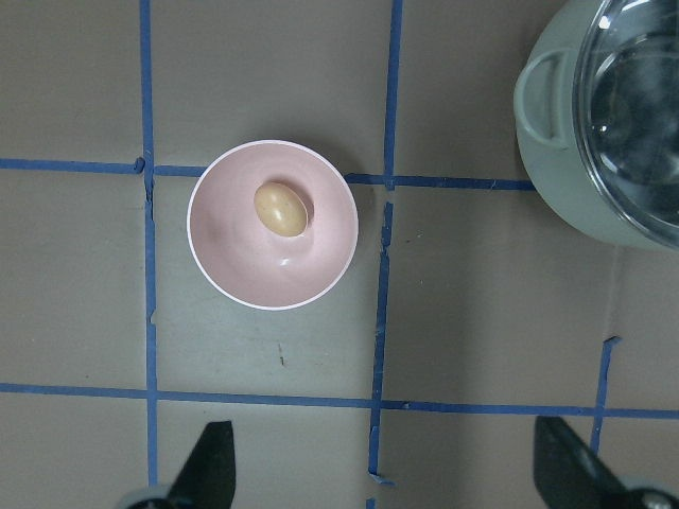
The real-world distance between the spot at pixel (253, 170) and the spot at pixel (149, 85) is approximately 13.3 cm.
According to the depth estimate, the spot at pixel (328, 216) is 47.4 cm from the camera.
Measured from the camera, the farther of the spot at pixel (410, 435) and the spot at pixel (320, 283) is the spot at pixel (410, 435).
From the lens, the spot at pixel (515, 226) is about 49.6 cm away.
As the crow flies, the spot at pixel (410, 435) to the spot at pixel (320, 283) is 20.8 cm.
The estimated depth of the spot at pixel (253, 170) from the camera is 46.9 cm.
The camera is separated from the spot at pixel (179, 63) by 47.4 cm.
